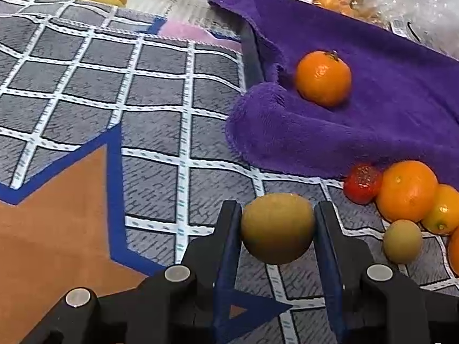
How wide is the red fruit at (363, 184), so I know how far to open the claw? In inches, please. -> 0.8
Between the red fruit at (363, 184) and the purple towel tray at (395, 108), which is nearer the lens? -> red fruit
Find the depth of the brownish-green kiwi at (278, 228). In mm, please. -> 106
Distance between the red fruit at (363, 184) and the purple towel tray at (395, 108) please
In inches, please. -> 5.3
